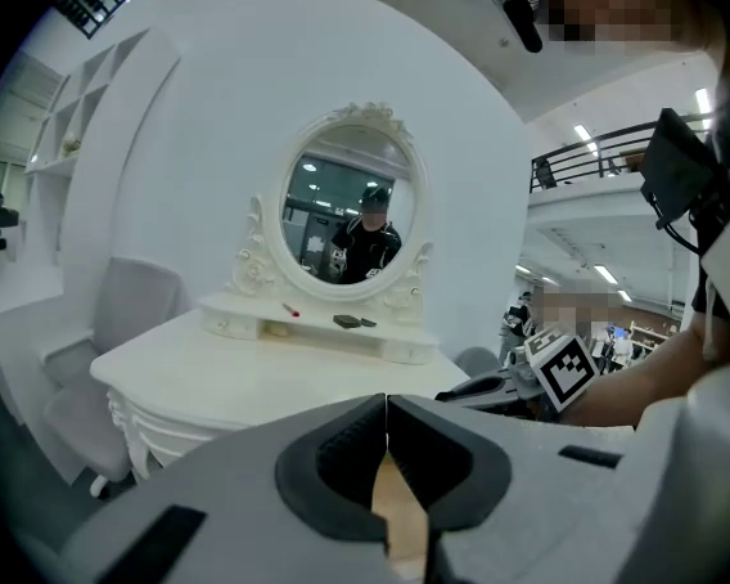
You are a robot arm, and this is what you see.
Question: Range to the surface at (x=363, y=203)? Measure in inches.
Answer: around 25 in

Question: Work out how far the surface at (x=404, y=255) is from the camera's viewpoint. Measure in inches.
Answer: around 26 in

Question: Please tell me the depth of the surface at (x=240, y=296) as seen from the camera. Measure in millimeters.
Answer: around 588 mm

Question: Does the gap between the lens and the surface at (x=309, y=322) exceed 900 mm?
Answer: no

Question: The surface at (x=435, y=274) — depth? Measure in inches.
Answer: around 28 in

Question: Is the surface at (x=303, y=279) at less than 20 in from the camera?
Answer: no

